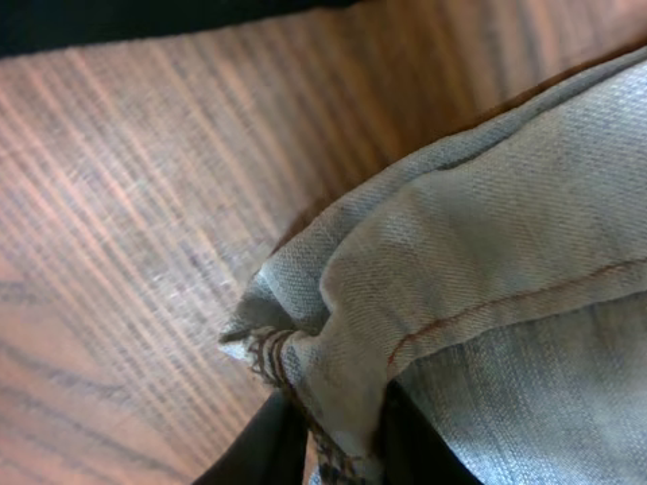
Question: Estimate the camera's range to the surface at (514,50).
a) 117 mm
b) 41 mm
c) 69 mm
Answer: c

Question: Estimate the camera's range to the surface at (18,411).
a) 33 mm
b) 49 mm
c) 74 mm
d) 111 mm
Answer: d

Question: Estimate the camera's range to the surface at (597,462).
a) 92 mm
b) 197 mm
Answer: a

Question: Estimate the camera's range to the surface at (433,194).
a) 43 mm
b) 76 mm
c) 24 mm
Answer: b

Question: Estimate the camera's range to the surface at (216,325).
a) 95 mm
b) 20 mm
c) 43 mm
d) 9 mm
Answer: a

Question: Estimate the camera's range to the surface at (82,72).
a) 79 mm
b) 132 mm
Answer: a

